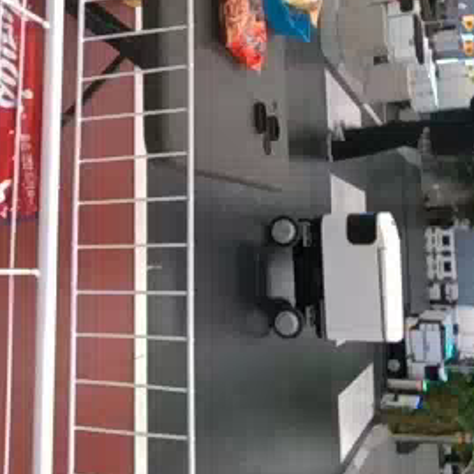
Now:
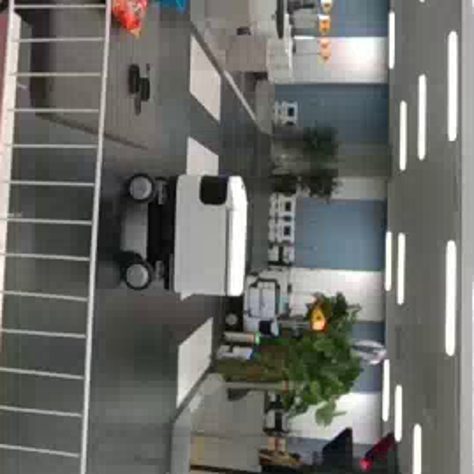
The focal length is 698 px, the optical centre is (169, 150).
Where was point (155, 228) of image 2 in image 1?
[303, 272]
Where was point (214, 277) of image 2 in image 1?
[370, 321]
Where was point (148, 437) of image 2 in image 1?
out of view
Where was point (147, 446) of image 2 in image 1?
out of view
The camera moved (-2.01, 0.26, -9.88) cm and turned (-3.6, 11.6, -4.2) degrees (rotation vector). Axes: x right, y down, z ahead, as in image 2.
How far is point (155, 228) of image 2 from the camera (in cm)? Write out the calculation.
Same point in image 1: (303, 272)
Lens distortion: small
With the camera's turn undone = (303, 272) rotated by (3.6, -11.6, 4.2) degrees = (152, 230)
Shift in x = 152 − 155 = -3 px, too small to triangulate
Depth ≈ 427.6 cm
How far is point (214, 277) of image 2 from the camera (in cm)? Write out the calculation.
Same point in image 1: (370, 321)
Lens distortion: small
With the camera's turn undone = (370, 321) rotated by (3.6, -11.6, 4.2) degrees = (211, 279)
Shift in x = 211 − 214 = -3 px, too small to triangulate
Depth ≈ 410.3 cm
